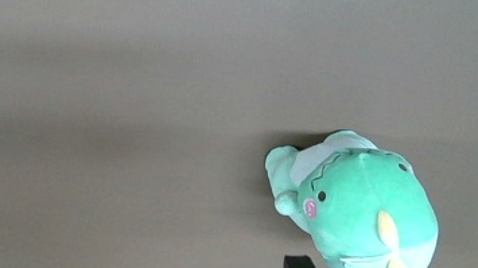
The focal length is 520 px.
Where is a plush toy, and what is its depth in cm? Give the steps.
Pixel: (354, 195)
Opposite edges: (316, 245), (403, 158)
Size in the image = √((403 - 316)² + (245 - 158)²) = 123 px
Physical size ≈ 9.9 cm
Depth = focal length · physical size / size in the image = 520 · 9.9 / 123 = 41.9 cm
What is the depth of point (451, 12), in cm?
53.3
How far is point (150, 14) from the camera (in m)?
0.54
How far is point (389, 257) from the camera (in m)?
0.39
